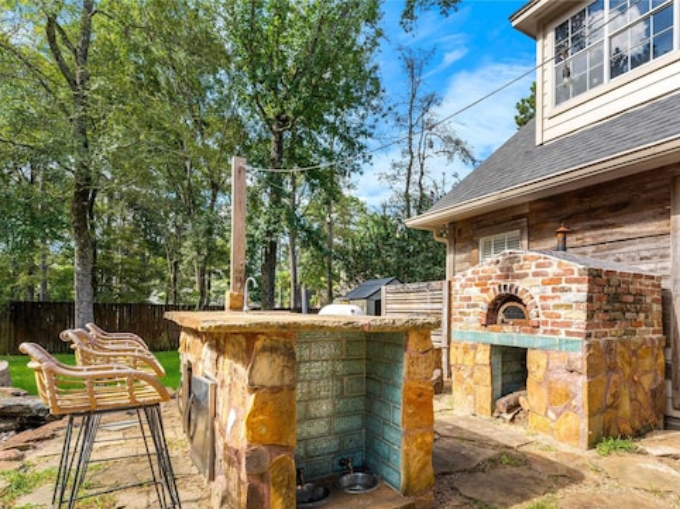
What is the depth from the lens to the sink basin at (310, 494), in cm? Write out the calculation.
Opposite edges: (295, 494), (328, 494)
Actual size parallel to the image plane: about 21.2 cm
Size in pixels = 328 - 295 = 33 px
Focal length: about 410 px
Depth = focal length * actual size / size in pixels = 410 * 21.2 / 33 = 263.4 cm
